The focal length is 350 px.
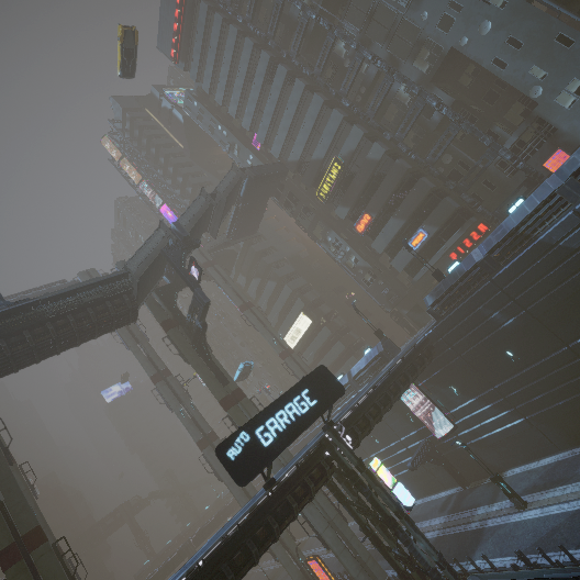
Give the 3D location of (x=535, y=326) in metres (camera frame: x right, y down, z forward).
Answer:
(16.02, 2.44, 22.94)

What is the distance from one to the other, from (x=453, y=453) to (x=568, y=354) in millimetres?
13750

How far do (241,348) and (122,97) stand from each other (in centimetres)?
5714

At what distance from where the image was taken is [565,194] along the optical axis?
19.9m

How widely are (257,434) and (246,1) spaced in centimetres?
5048

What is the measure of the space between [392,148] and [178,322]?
89.7ft

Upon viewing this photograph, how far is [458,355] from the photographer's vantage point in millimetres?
27271

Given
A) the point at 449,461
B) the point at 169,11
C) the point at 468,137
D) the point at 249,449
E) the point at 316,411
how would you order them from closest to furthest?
the point at 249,449
the point at 316,411
the point at 449,461
the point at 468,137
the point at 169,11

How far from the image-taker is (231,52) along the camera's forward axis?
44366mm

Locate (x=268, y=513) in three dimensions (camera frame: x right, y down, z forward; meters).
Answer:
(-1.03, 10.70, 16.42)

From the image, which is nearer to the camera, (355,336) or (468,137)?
(468,137)

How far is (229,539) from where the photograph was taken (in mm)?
14776

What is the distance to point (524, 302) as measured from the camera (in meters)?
22.7

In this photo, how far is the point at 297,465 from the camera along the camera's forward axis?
17.9 m

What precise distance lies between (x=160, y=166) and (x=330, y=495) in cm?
6288

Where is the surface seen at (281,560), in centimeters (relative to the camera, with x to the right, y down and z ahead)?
(-80, 2577, 3250)

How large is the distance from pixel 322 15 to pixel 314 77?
5336 mm

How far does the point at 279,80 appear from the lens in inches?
1616

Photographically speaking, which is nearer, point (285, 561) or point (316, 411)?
point (316, 411)

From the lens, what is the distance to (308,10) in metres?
37.3

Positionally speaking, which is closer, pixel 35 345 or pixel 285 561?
pixel 35 345

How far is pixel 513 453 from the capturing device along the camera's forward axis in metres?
26.9

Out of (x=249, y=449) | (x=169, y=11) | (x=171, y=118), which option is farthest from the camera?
(x=171, y=118)
